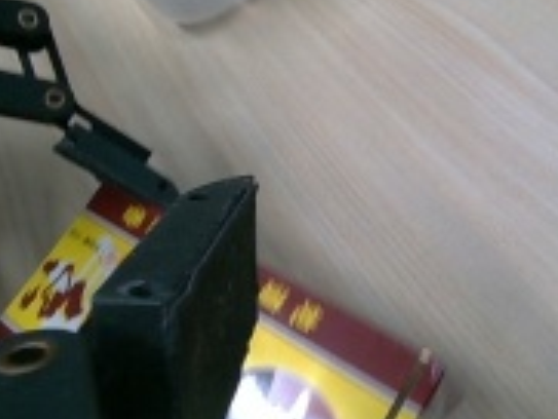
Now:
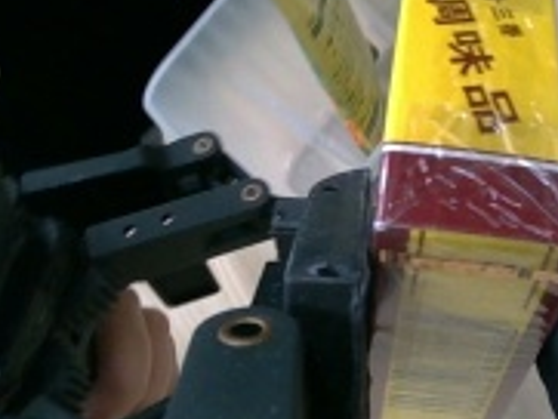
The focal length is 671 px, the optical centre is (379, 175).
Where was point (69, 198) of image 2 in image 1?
moved
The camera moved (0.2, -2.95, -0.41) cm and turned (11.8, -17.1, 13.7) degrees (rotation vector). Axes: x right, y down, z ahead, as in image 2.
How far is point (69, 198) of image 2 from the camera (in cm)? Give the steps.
Same point in image 1: it moved, so can't triangulate
Depth by eye: about 18.4 cm
